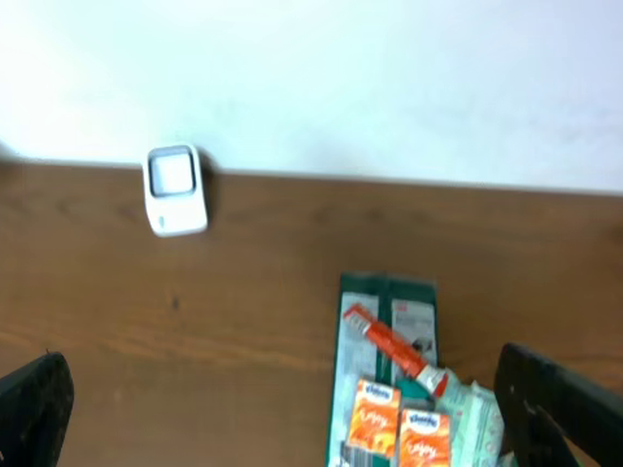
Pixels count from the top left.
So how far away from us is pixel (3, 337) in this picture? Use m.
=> 0.549 m
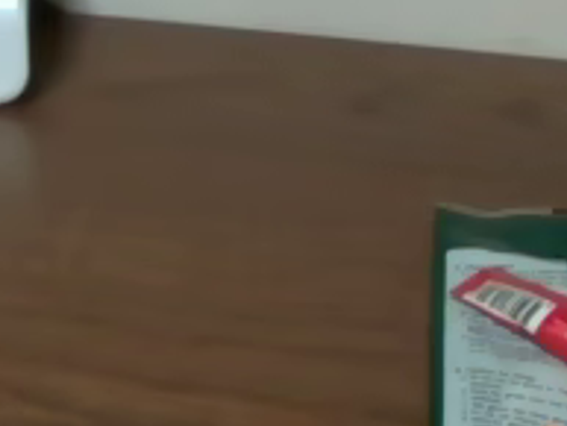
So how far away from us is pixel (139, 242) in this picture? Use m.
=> 0.415 m
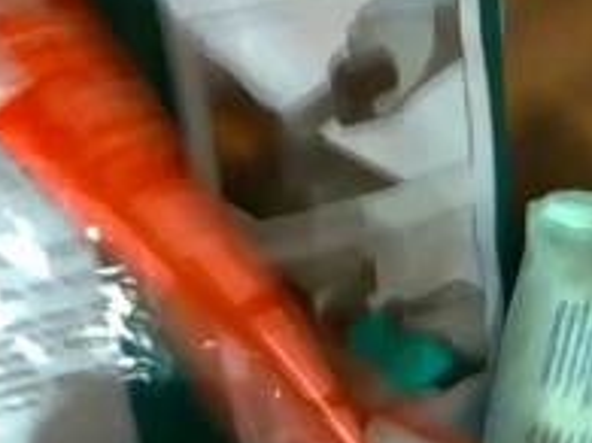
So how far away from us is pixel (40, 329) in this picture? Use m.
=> 0.186 m
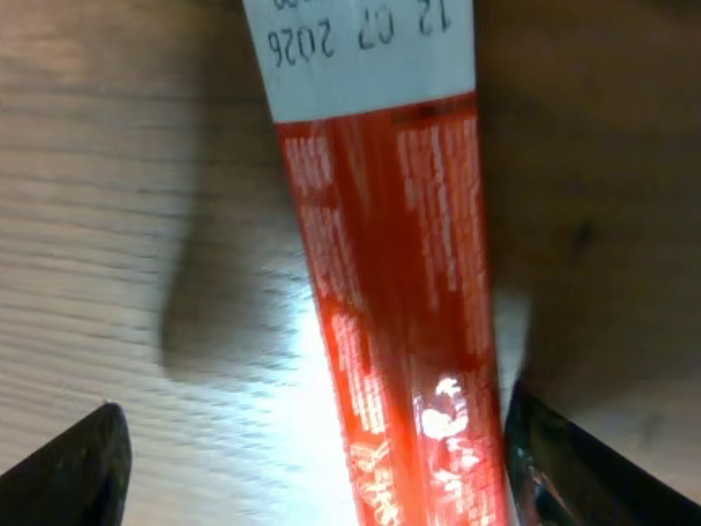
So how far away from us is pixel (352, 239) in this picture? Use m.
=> 0.073 m
